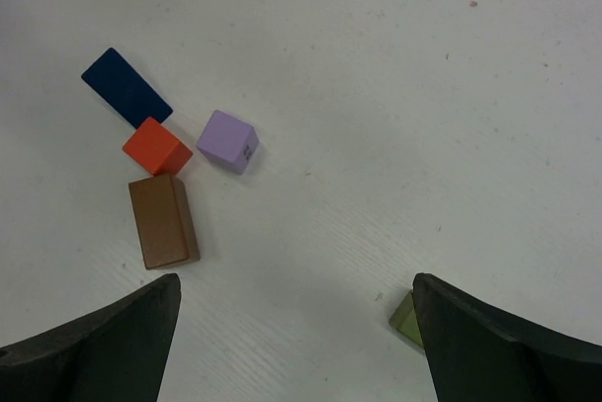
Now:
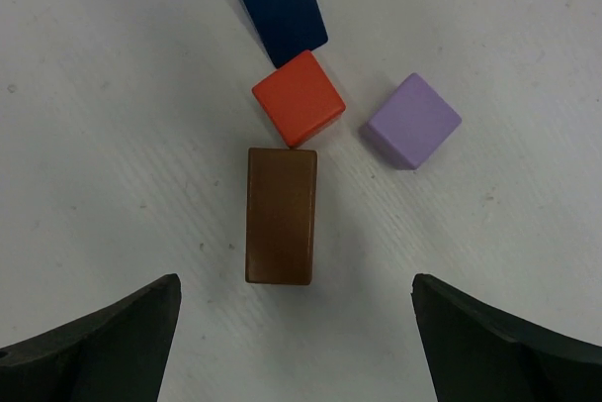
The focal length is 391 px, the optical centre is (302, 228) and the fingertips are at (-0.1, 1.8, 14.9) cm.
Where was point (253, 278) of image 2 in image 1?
[150, 266]
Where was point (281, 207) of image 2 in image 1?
[157, 214]
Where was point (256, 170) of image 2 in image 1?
[135, 196]
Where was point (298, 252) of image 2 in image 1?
[176, 240]
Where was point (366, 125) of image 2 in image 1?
[198, 149]
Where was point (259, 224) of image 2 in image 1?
[145, 228]
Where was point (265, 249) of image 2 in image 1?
[154, 244]
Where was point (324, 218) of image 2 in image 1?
[201, 220]
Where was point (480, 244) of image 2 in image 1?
[313, 206]
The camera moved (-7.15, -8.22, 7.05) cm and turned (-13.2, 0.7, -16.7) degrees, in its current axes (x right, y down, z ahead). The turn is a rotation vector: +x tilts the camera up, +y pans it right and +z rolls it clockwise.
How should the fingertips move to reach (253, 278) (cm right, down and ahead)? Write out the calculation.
Match in image 1: (150, 266)
Lens distortion: small
Without the rotation = (150, 266) rotated by (13.2, -0.7, 16.7) degrees = (150, 129)
Disparity in y = 129 - 278 = -149 px
Pixels from centre = 129 - 228 = -99 px
Depth = (focal length * move down - pixels from centre * move ahead) / disparity = (391 * (-8.22) - (-99) * 7.05) / (-149) = (-3214.02 - (-697.95)) / (-149) = -2516.07 / (-149) = 16.9 cm
Right of the camera = (x - centre x) * depth / focal length = (253 - 302) * 16.9 / 391 = -2.1 cm
Down from the camera = (y - centre y) * depth / focal length = (278 - 228) * 16.9 / 391 = 2.2 cm
From the fingertips = (right, down, depth) - fingertips = (-2.1, 2.2, 16.9) - (-0.1, 1.8, 14.9) = (-2.0, 0.4, 2.0) cm
Would the fingertips close on that exact spot? maybe
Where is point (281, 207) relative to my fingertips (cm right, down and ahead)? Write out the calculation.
Match in image 1: (157, 214)
Lens distortion: small
Without the rotation = (157, 214) rotated by (13.2, -0.7, 16.7) degrees = (169, 77)
Disparity in y = 77 - 207 = -130 px
Pixels from centre = 77 - 228 = -151 px
Depth = (focal length * move down - pixels from centre * move ahead) / disparity = (391 * (-8.22) - (-151) * 7.05) / (-130) = (-3214.02 - (-1064.55)) / (-130) = -2149.47 / (-130) = 16.5 cm
Right of the camera = (x - centre x) * depth / focal length = (281 - 302) * 16.5 / 391 = -0.9 cm
Down from the camera = (y - centre y) * depth / focal length = (207 - 228) * 16.5 / 391 = -0.9 cm
From the fingertips = (right, down, depth) - fingertips = (-0.9, -0.9, 16.5) - (-0.1, 1.8, 14.9) = (-0.8, -2.7, 1.6) cm
Would the fingertips close on that exact spot? no
